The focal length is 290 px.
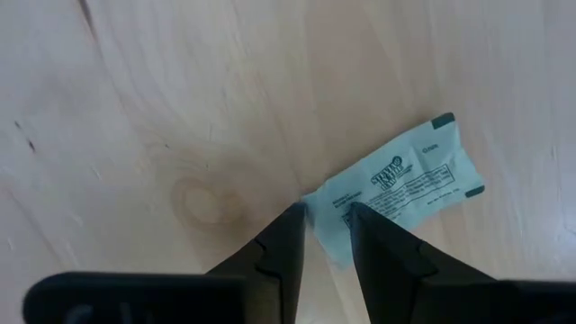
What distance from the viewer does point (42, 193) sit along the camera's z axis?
0.09 m

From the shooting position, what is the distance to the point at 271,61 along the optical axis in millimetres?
80

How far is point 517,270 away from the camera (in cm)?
10.6

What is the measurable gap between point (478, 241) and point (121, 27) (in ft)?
0.42

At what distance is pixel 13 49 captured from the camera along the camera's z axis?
0.248ft

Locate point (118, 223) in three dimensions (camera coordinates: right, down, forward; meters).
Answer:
(-0.054, 0.018, 0.091)

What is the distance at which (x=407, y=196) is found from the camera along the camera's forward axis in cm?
9.3

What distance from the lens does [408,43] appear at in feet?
0.27

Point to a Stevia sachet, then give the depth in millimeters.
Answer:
(394, 191), 92 millimeters

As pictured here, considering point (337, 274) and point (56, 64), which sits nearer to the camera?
point (56, 64)

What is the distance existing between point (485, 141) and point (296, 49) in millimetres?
65

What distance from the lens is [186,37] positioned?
77mm

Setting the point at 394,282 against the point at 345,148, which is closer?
the point at 394,282

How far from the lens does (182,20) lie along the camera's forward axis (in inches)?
2.99

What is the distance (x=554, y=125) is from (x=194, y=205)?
0.12 m

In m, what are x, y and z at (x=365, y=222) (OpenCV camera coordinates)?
(0.022, 0.017, 0.086)

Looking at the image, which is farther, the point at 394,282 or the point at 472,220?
the point at 472,220

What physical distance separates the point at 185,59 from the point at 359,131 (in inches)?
2.09
